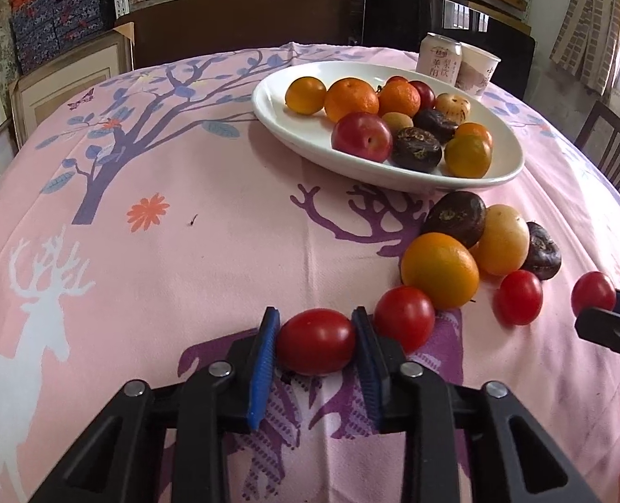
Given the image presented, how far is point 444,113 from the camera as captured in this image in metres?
0.24

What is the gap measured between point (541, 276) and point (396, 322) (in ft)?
0.39

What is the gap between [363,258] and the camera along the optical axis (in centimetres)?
15.4

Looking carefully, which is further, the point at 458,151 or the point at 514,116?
the point at 514,116

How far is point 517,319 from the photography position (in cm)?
12.3

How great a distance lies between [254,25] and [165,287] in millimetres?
1062

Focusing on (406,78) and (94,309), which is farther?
(406,78)

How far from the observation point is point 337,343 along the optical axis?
0.10 meters

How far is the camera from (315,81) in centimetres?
22.3

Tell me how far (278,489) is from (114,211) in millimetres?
197

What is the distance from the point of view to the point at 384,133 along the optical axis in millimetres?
170

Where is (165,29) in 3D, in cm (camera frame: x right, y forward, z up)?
(-52.7, 69.5, 79.5)

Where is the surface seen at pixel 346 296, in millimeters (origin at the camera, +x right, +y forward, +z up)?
(18, 140, -23)

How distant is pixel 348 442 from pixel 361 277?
0.08 meters

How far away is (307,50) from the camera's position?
0.43m

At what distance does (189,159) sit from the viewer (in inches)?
8.08

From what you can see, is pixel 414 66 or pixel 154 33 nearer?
pixel 414 66
